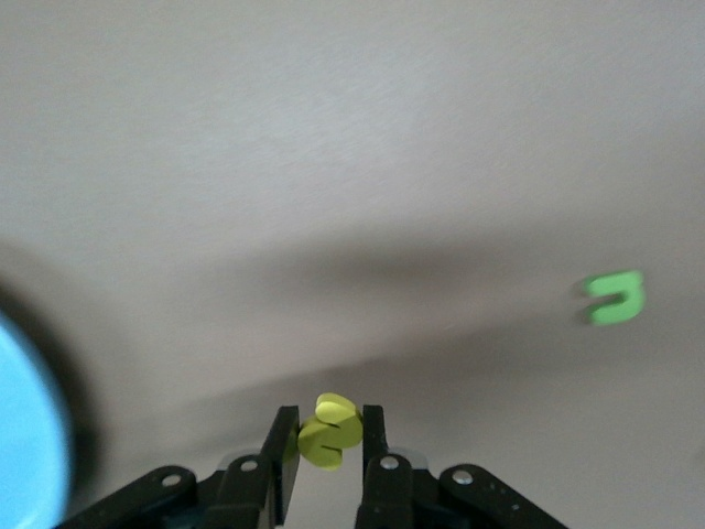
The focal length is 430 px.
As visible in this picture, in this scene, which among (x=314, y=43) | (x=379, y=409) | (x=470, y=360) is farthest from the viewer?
(x=470, y=360)

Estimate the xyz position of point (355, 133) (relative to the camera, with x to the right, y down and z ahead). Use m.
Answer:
(0.000, -0.062, 0.196)

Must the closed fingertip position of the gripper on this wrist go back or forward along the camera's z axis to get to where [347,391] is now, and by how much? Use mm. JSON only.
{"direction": "forward", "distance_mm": 52}

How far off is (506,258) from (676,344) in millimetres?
99

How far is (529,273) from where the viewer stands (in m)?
0.21

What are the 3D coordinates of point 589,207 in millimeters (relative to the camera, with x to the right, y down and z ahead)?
(111, -29, 201)

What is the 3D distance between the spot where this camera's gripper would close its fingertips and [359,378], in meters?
0.05

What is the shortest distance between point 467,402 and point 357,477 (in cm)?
7.1

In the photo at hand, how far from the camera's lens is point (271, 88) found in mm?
193

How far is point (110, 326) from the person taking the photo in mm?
211

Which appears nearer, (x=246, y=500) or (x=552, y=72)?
(x=246, y=500)

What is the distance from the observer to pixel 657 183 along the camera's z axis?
19.9 cm

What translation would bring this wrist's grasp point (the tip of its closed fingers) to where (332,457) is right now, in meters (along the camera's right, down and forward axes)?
(0.002, 0.005, -0.013)

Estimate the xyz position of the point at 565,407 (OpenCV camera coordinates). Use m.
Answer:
(0.108, 0.071, 0.218)

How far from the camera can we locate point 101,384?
0.708 ft

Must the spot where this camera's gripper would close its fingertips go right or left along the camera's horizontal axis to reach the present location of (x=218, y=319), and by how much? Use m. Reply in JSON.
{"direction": "left", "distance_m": 0.057}

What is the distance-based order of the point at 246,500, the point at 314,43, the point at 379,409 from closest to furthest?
the point at 246,500, the point at 379,409, the point at 314,43

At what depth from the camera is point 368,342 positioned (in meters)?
0.21

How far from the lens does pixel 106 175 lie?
7.85 inches

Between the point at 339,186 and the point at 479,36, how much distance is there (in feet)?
0.30

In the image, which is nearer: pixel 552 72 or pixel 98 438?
pixel 552 72

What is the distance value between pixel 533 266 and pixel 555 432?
89 millimetres

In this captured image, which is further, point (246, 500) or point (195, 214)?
point (195, 214)

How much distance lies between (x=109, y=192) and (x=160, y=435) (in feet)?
0.41

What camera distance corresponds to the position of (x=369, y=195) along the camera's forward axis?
0.20 metres

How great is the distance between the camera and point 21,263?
0.676ft
